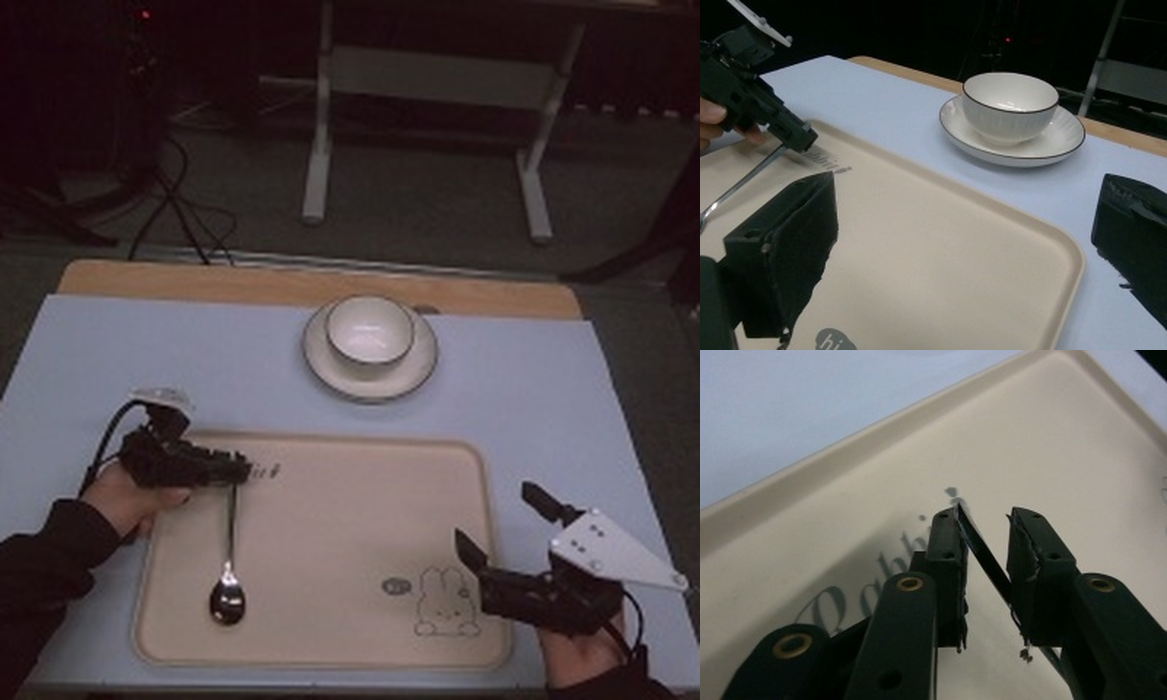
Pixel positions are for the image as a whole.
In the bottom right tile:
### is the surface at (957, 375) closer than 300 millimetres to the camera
yep

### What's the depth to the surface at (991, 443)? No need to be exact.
~18 centimetres

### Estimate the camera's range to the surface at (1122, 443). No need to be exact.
~26 centimetres

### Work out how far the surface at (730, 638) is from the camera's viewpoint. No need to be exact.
~9 centimetres

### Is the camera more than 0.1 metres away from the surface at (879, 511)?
yep

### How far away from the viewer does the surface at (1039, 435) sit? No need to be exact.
~21 centimetres

